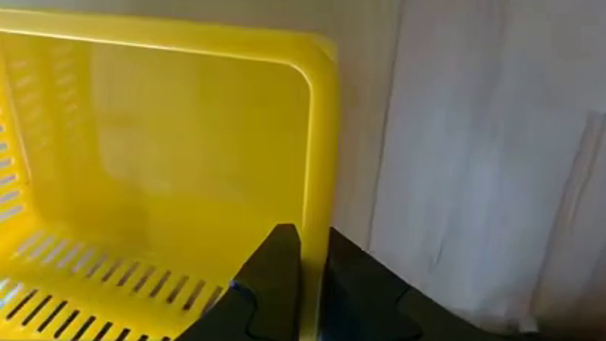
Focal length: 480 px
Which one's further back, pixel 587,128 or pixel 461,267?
Pixel 461,267.
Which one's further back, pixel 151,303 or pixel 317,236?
Pixel 151,303.
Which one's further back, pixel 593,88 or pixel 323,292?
Pixel 593,88.
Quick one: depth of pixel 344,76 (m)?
0.308 m.
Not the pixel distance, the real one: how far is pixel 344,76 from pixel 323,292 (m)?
0.235 m.
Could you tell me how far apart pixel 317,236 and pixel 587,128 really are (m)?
0.255 m.
